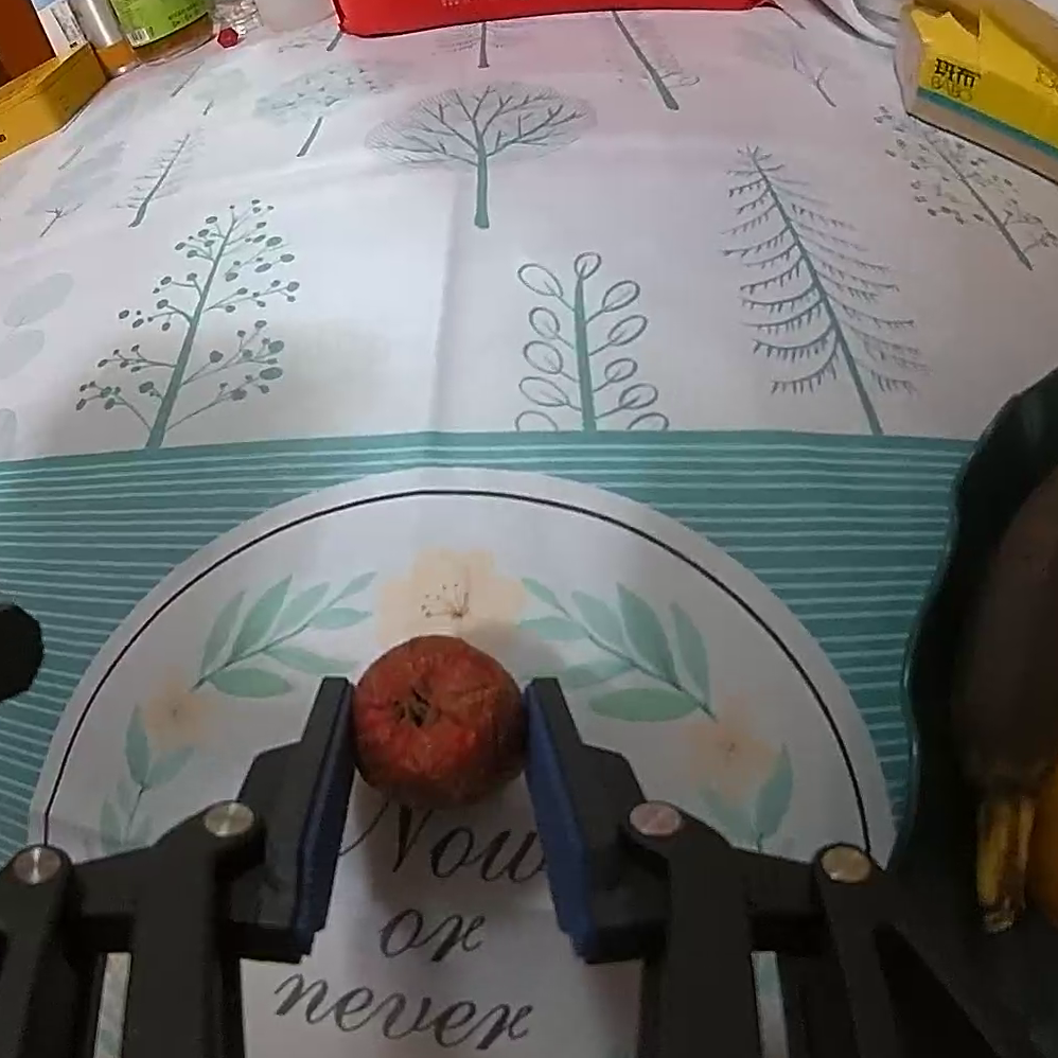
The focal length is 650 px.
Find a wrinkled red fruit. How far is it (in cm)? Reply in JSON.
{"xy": [441, 720], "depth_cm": 10.6}
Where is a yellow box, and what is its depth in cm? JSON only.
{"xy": [11, 120], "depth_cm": 36.9}
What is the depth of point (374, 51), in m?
0.313
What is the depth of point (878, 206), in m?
0.184
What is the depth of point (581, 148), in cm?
22.1
